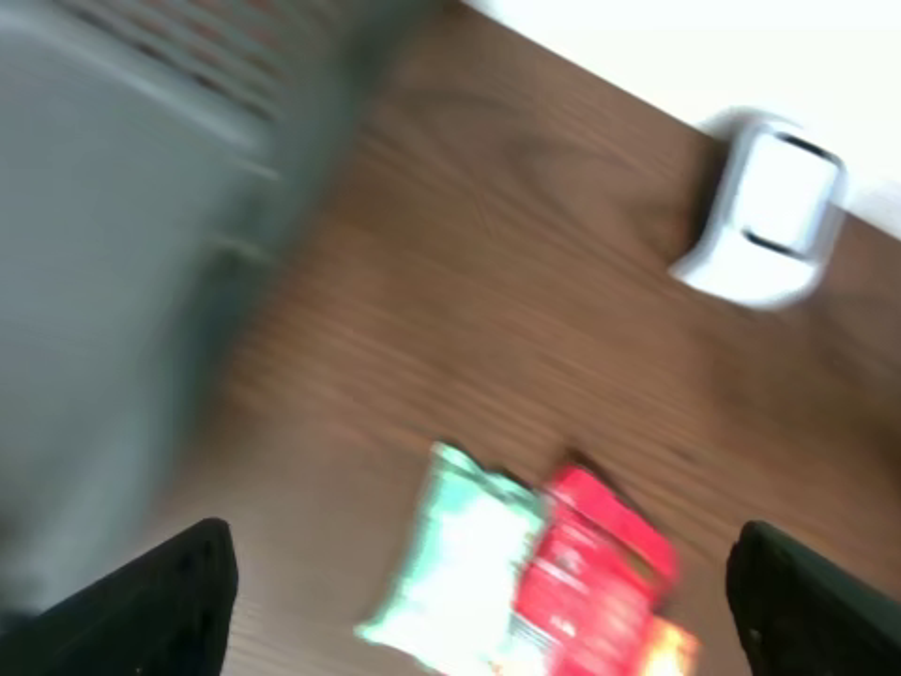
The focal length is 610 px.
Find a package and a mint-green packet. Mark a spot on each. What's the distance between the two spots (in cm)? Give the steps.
Package: pixel (599, 571), depth ~ 40.8 cm
Mint-green packet: pixel (442, 620), depth ~ 38.2 cm
Offset across the image ~ 10.6 cm
Depth offset = 40.8 - 38.2 = 2.6 cm
Straight-line distance = sqrt(offset across the image**2 + depth offset**2) = sqrt(10.6**2 + 2.6**2) = 10.9 cm
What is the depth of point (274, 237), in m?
0.414
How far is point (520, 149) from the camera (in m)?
0.482
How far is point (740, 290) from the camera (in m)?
0.495
